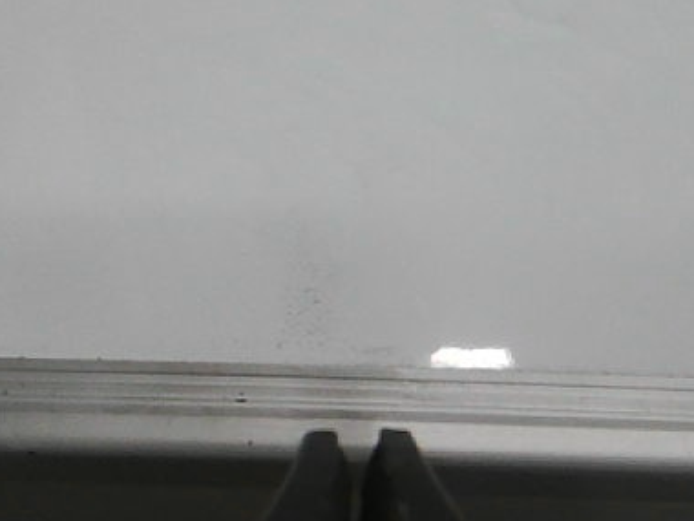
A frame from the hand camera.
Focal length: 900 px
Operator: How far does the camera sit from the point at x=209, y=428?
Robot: approx. 16.6 centimeters
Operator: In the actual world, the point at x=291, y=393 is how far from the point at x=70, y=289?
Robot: approx. 5.7 centimeters
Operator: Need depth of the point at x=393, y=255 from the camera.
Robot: approx. 19.3 centimeters
